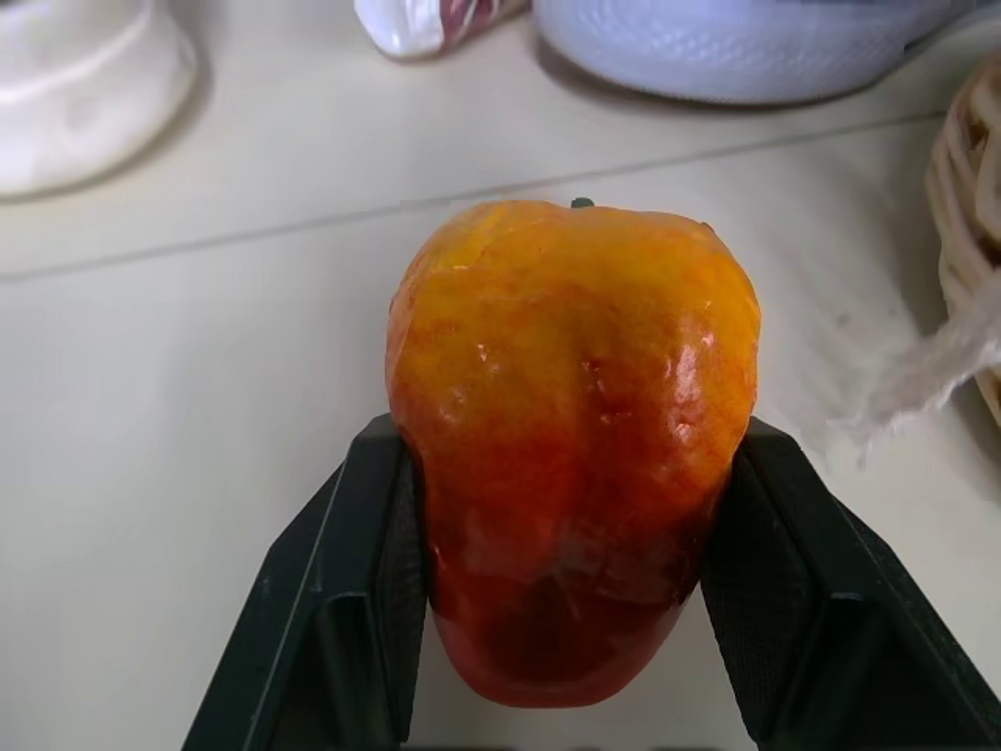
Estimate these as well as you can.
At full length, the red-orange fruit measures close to 6.6 cm.
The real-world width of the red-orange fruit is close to 3.8 cm.
